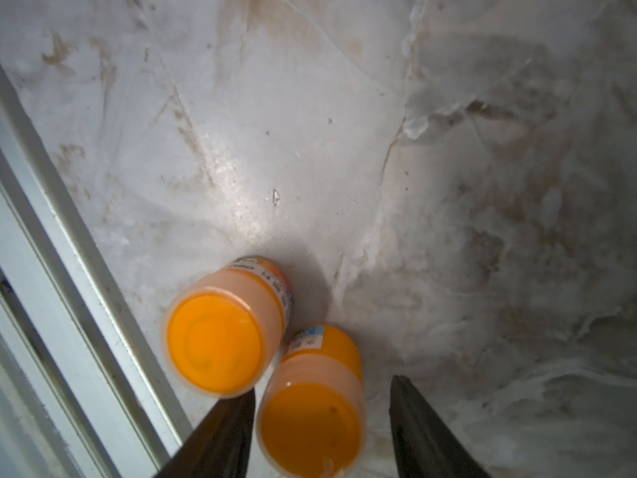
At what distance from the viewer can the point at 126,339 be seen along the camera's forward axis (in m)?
0.121

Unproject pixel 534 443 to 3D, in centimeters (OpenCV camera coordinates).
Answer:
(8.7, 7.7, 10.7)

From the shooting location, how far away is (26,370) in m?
0.130

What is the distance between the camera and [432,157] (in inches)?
3.74

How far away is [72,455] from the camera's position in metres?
0.134

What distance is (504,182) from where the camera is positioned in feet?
0.307

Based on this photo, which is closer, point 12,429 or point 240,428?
point 240,428

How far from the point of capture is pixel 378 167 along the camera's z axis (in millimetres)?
98

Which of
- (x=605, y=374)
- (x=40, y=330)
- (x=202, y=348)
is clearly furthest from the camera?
(x=40, y=330)

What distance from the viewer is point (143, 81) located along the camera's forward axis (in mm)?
103

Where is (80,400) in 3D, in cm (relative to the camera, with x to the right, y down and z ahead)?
(-11.3, 7.1, 12.9)

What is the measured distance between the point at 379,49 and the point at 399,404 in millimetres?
111

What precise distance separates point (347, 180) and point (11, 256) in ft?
0.498

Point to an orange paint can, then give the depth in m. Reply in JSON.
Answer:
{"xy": [311, 422], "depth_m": 0.078}

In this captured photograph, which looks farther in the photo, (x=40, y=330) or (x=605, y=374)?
(x=40, y=330)

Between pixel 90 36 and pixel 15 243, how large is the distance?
8.9cm

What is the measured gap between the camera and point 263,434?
0.081 metres

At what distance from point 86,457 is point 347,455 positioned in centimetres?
14.0
